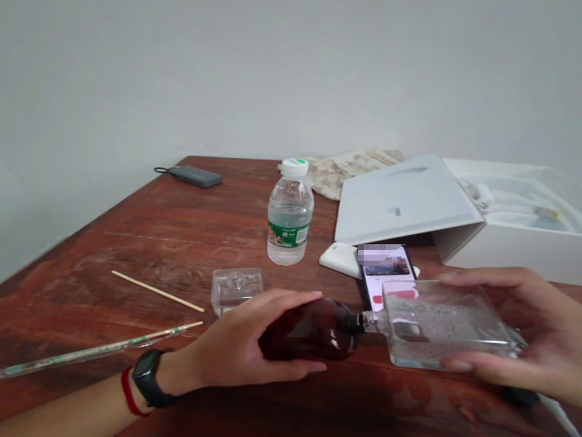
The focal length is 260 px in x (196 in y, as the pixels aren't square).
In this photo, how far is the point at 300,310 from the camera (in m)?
0.234

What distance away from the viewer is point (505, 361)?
0.152m

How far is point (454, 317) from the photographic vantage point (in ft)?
0.749

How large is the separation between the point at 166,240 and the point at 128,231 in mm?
90

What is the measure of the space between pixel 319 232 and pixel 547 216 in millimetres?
397

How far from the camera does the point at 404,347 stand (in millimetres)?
191

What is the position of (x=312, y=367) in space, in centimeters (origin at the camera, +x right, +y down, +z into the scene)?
(2.0, 17.6, 21.0)

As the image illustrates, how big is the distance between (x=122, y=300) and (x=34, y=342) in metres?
0.114

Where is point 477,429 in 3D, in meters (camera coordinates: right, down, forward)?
(0.188, 0.281, 0.240)

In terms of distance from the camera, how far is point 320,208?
0.626m

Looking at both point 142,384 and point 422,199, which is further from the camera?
point 422,199

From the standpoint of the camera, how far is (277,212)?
1.189 ft

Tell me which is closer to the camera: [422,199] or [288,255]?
[288,255]

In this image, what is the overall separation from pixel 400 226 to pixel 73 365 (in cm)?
52.0

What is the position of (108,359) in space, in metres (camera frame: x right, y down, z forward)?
(-0.218, 0.223, 0.258)

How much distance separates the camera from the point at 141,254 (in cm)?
44.0

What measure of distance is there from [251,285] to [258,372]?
0.139 m

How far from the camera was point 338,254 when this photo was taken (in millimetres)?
436

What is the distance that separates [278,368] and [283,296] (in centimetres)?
8.3

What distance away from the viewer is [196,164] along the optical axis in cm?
84.0

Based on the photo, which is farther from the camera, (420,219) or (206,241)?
(206,241)
